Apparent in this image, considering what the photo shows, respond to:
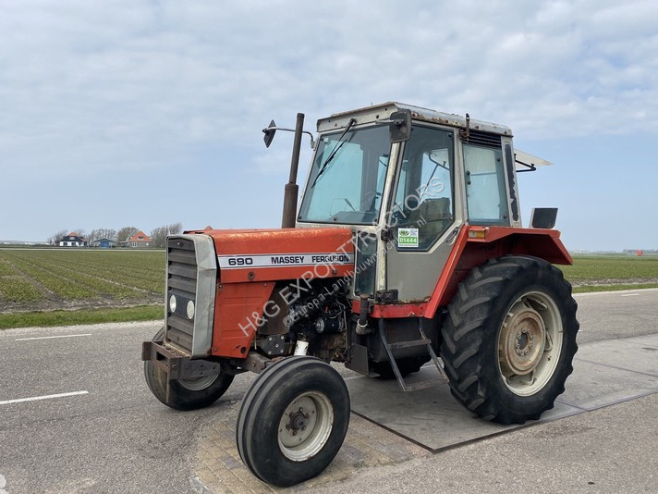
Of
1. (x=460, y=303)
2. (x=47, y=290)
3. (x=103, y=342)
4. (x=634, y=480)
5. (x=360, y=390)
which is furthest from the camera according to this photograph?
(x=47, y=290)

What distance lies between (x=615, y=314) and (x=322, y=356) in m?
9.56

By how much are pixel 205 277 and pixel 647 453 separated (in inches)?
136

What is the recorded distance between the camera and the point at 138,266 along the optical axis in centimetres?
3578

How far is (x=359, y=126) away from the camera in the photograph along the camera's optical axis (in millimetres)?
4548

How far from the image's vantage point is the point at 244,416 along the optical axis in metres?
3.37

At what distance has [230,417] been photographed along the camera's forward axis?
4.70 metres

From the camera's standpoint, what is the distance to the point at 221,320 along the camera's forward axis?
3857 millimetres

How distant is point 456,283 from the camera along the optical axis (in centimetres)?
472

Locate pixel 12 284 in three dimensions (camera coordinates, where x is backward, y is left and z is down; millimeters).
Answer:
(-20272, 11533, 1367)

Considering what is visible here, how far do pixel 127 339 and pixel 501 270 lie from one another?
6.11m

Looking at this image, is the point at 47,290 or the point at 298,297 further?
the point at 47,290

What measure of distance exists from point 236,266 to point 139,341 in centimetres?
500

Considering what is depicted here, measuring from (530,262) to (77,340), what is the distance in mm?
6635

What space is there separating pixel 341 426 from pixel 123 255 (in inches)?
2374

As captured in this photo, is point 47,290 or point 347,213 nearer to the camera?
point 347,213

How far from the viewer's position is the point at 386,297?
4.19 metres

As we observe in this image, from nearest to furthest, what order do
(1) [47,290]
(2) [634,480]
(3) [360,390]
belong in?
(2) [634,480]
(3) [360,390]
(1) [47,290]

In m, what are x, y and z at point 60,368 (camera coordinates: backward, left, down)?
(-6.41, 3.11, 1.41)

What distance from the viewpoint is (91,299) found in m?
15.4

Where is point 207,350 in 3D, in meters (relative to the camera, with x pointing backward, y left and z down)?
(-3.83, 0.84, 0.72)

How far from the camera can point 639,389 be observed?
18.5 feet
